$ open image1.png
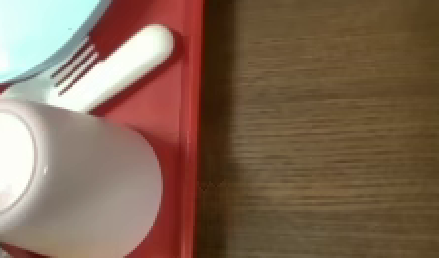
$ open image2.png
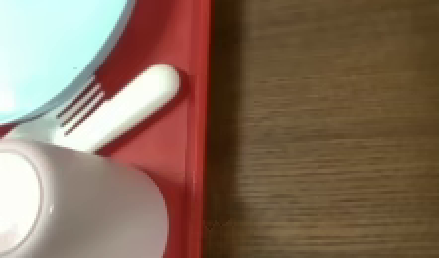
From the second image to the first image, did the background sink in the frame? No
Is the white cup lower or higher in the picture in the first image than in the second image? Higher
